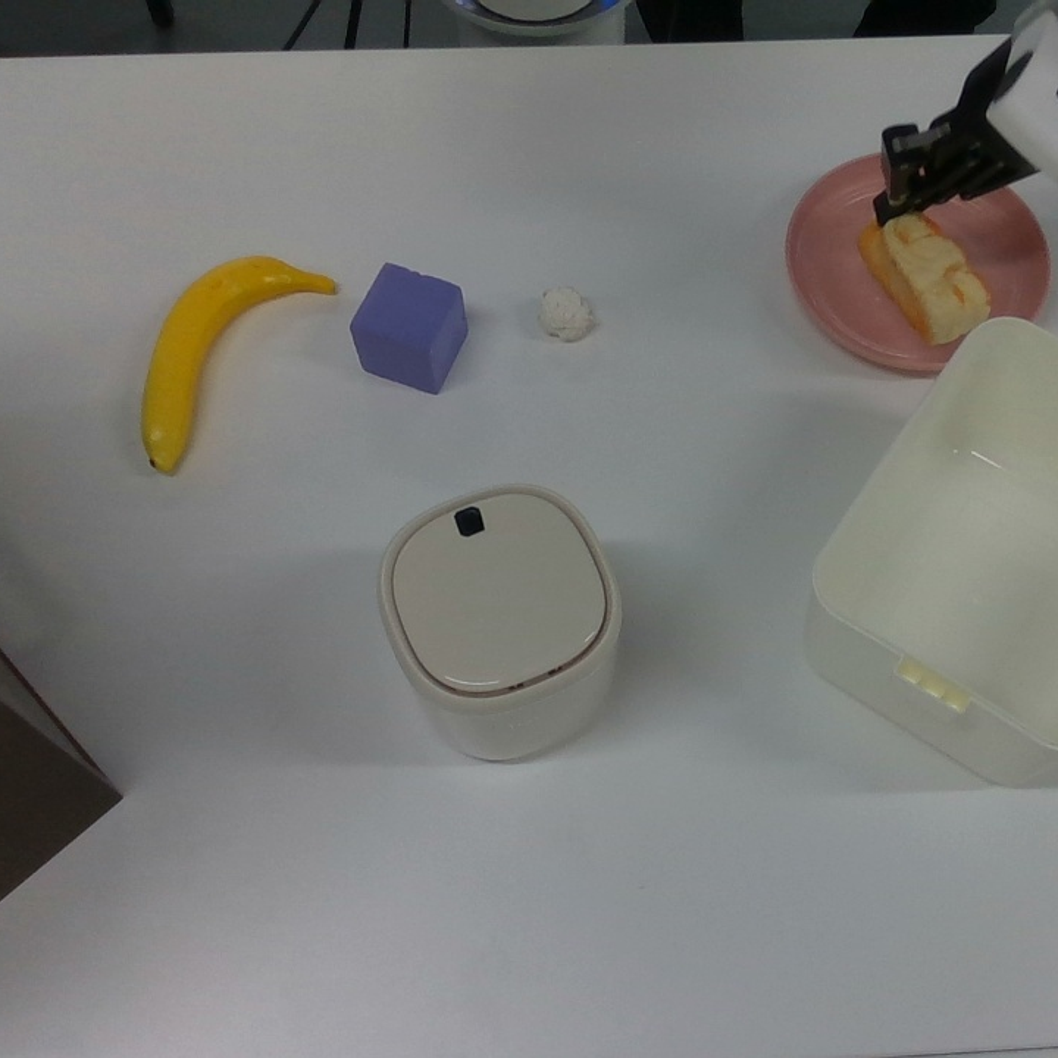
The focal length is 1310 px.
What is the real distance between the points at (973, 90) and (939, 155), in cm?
4.8
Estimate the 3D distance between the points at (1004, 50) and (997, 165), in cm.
8.6
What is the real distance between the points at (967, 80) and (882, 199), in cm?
12.0
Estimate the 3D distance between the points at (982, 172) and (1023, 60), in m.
0.135
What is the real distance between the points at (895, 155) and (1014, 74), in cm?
11.3
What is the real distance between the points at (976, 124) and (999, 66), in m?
0.036
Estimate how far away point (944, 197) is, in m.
0.897
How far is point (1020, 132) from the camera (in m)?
0.723
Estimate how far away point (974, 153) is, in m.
0.833
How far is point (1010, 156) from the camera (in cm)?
80.3
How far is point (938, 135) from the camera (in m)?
0.824
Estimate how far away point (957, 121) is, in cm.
81.1
